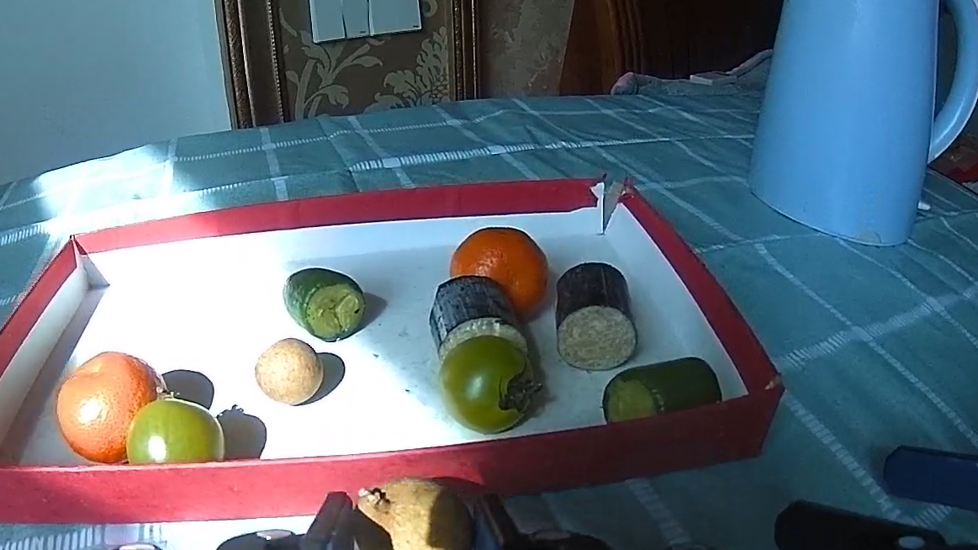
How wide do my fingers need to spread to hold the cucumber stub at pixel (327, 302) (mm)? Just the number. 35
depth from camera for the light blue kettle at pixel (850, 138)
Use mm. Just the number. 337
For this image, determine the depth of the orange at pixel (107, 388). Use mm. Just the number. 205
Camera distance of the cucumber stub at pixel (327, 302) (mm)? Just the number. 266
